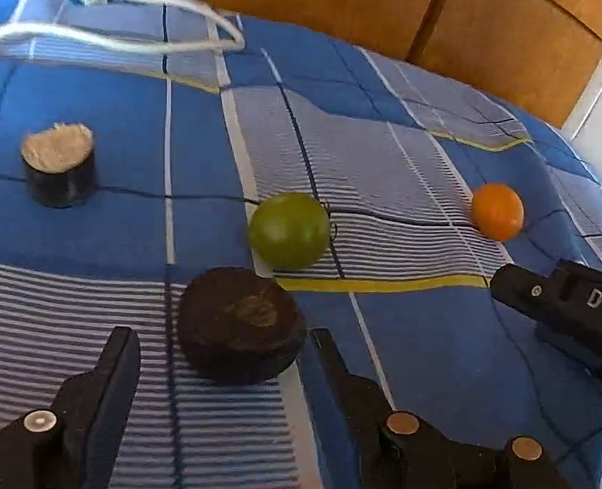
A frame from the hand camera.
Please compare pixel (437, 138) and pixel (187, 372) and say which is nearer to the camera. Pixel (187, 372).
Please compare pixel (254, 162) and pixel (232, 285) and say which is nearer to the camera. Pixel (232, 285).
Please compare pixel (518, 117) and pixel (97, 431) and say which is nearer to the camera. Pixel (97, 431).
